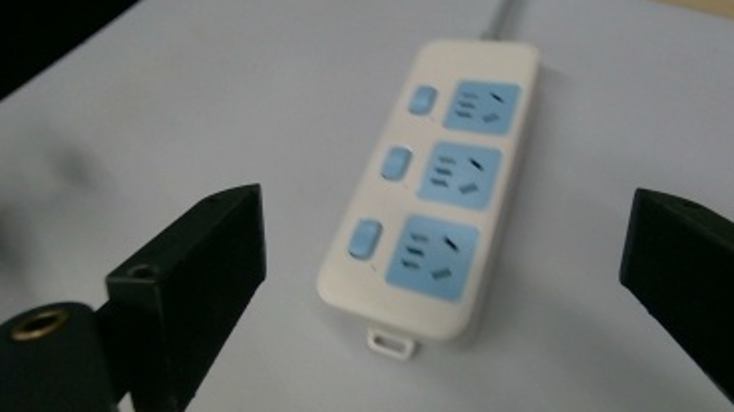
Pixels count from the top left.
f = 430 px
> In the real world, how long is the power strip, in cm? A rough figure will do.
17 cm
